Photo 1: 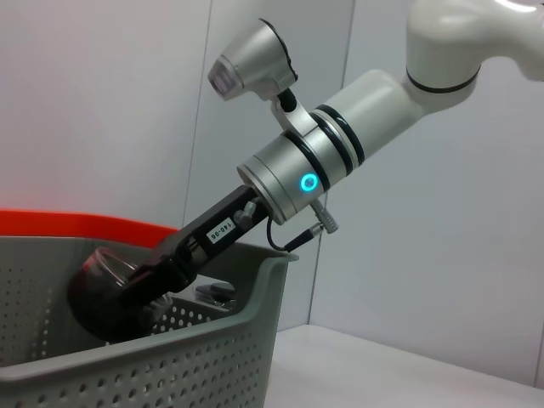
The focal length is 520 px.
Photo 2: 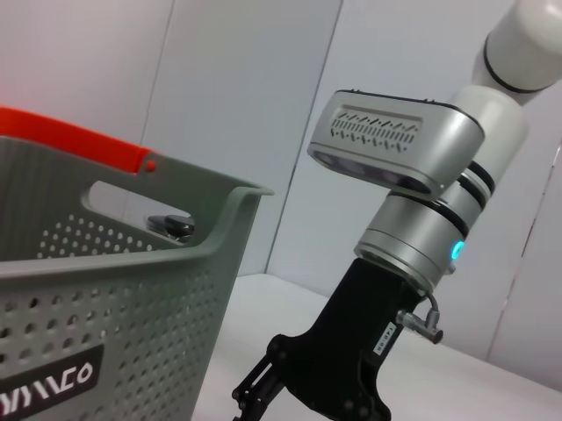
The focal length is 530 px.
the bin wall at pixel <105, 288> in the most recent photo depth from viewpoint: 23.1 cm.
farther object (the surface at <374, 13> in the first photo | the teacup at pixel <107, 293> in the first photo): The surface at <374, 13> in the first photo.
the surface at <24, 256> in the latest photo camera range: 45.2 cm.
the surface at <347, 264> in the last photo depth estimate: 90.2 cm.
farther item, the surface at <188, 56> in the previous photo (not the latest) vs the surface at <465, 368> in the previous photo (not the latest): The surface at <465, 368> in the previous photo (not the latest).
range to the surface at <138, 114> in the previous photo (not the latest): 58.2 cm.
